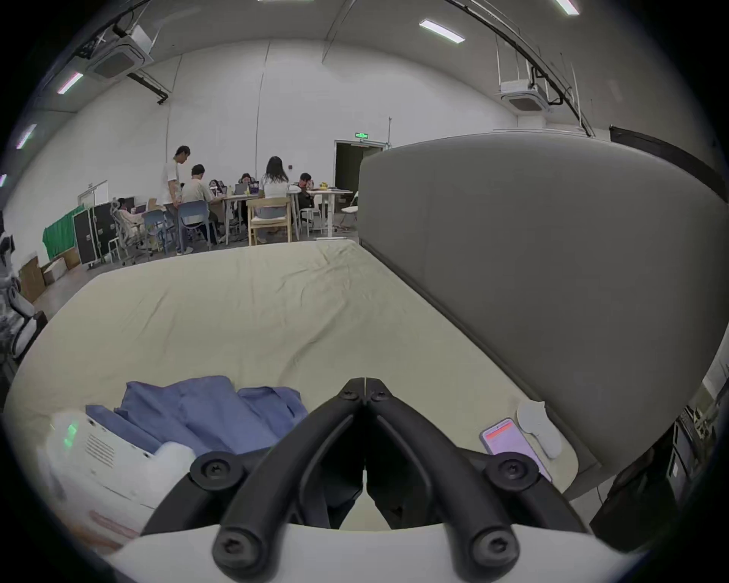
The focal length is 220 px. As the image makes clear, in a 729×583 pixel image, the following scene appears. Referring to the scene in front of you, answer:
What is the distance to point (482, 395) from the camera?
14.13 inches

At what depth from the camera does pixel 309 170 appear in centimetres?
508.1

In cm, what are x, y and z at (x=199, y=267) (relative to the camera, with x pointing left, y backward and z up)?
(80.1, -85.4, 12.0)

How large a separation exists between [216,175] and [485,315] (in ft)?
20.59

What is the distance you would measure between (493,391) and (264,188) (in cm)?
295.6

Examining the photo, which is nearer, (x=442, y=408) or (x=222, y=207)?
(x=442, y=408)

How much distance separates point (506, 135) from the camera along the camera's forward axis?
30.2 centimetres

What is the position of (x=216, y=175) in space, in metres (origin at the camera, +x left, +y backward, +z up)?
(3.764, -4.166, 2.976)

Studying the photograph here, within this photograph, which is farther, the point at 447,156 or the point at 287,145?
the point at 287,145

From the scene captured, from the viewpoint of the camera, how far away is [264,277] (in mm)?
790

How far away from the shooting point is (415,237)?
70.2cm

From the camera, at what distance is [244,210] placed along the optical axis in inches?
142.25

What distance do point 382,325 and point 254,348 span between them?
327mm

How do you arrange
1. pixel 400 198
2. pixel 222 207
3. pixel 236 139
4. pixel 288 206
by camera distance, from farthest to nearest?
pixel 236 139 → pixel 222 207 → pixel 288 206 → pixel 400 198

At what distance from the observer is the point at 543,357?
1.023ft

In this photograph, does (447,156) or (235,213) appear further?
(235,213)

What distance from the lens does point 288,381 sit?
1.250 ft

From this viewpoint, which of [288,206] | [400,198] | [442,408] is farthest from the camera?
[288,206]

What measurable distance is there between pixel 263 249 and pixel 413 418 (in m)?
1.24

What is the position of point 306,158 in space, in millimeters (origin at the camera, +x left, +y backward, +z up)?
(1517, -4905, 3522)

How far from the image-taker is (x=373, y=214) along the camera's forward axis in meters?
1.01

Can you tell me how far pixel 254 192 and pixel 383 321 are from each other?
335.3 cm

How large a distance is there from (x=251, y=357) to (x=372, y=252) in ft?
2.69
